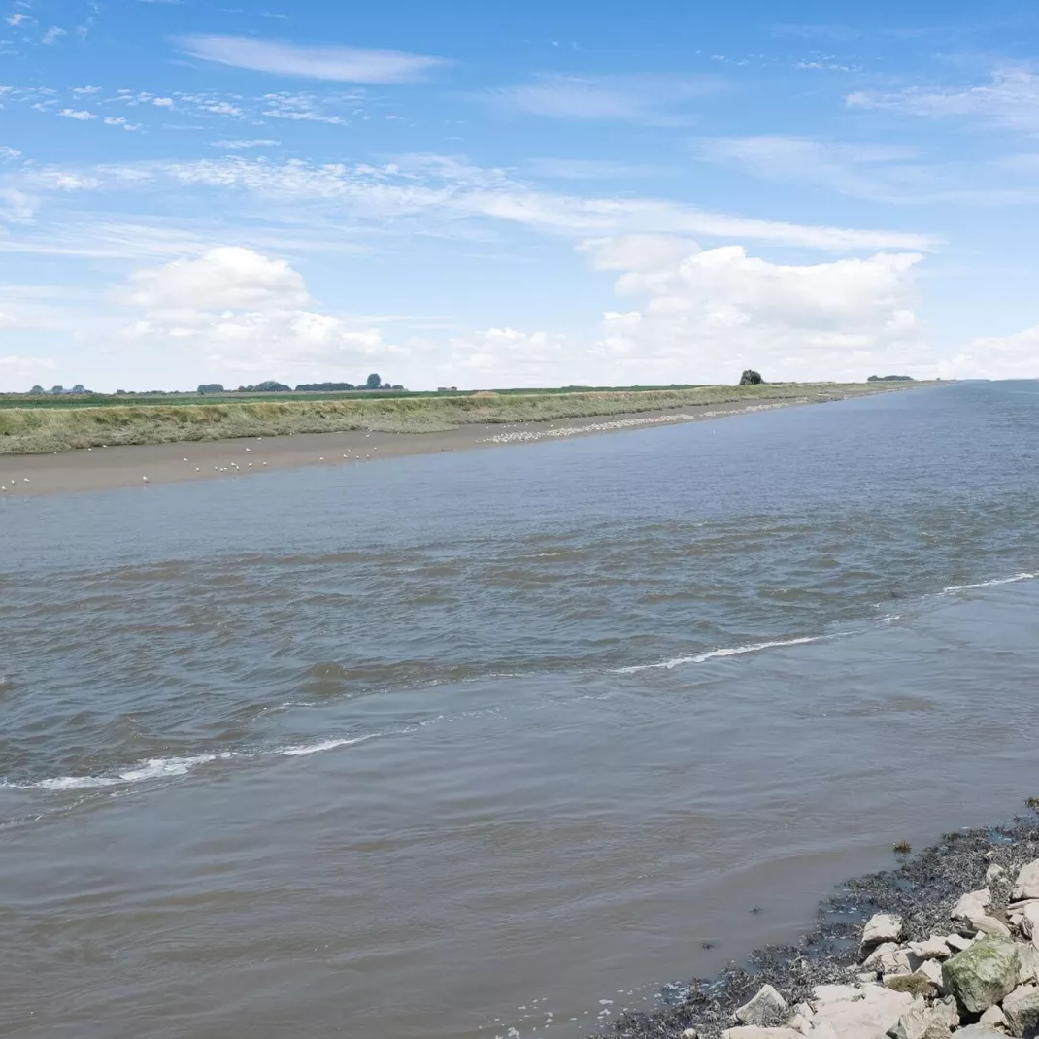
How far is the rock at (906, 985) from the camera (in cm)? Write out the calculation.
Endpoints: (882, 983), (936, 983)
Physical span ≈ 28.7 cm
Span in the image = 936 - 882 = 54 px
Focal length ≈ 1100 px
Depth = focal length · physical span / span in the image = 1100 · 28.7 / 54 = 584.6 cm
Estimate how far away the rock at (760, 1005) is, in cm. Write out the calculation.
Endpoints: (742, 1024), (778, 992)
Physical span ≈ 25.7 cm
Span in the image = √((778 - 742)² + (1024 - 992)²) = 48 px
Depth = focal length · physical span / span in the image = 1100 · 25.7 / 48 = 589.0 cm
